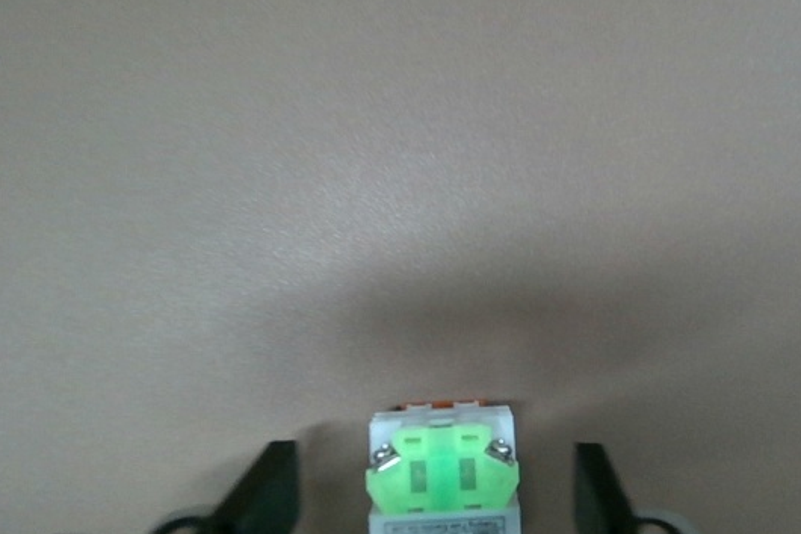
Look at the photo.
**Question:** If I wanted my jaws lined up with the green button at (x=442, y=487), how far would I slide sideways?
**Answer:** right by 0.003 metres

**Question:** Work out how far the green button at (x=442, y=487) is from the camera's viewpoint.
**Answer:** 0.144 metres

